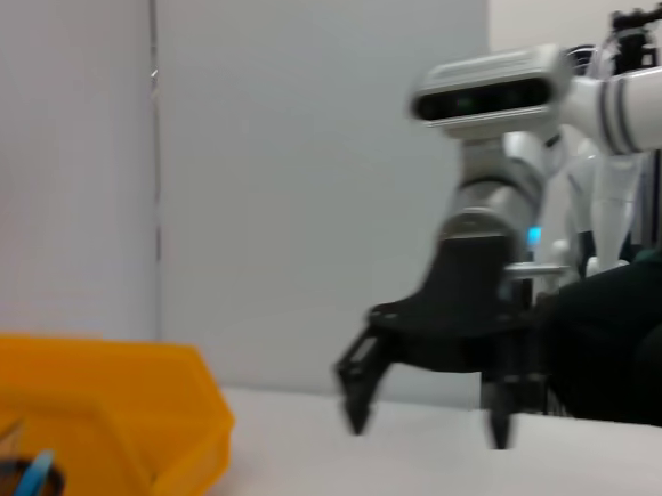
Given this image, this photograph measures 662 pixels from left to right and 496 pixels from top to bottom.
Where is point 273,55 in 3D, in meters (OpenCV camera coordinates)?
(-0.067, -0.225, 0.810)

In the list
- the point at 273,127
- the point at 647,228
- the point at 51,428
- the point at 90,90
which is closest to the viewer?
the point at 51,428

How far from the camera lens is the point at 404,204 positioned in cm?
79.1

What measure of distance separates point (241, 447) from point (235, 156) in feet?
1.137

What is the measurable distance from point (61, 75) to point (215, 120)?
0.670 ft

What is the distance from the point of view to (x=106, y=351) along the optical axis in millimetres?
549

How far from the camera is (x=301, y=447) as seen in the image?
2.155 feet

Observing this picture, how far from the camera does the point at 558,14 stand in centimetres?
246.7

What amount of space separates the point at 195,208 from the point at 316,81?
0.211m

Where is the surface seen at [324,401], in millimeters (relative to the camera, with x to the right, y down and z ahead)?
(-7, 177, 798)

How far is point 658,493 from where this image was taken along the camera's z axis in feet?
1.890

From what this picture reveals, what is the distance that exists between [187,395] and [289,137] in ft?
1.223

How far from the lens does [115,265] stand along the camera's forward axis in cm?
77.0

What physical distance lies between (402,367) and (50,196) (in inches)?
16.63

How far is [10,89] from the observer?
597 millimetres

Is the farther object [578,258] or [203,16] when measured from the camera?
[578,258]

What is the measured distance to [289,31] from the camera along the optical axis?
0.804 meters

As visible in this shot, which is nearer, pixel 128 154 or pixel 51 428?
pixel 51 428

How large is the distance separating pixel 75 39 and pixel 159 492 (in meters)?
0.468

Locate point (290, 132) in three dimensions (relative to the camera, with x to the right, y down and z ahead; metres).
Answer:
(-0.047, -0.135, 0.813)

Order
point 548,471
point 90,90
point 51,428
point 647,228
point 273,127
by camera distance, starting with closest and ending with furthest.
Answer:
1. point 51,428
2. point 548,471
3. point 90,90
4. point 273,127
5. point 647,228

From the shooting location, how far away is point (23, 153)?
0.614 metres

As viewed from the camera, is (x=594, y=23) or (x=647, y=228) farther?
(x=594, y=23)
